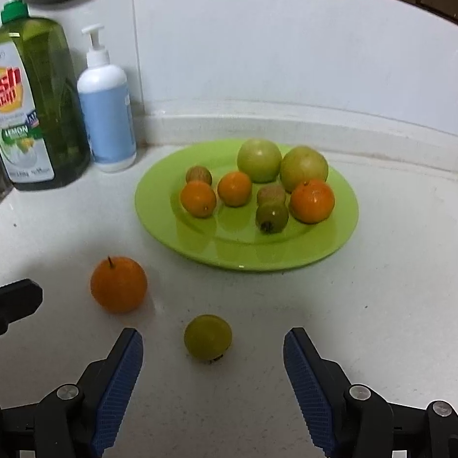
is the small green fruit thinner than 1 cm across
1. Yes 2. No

2

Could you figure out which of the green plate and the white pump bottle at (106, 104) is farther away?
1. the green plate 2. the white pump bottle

2

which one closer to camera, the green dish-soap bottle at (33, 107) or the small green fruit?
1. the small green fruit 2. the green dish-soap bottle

1

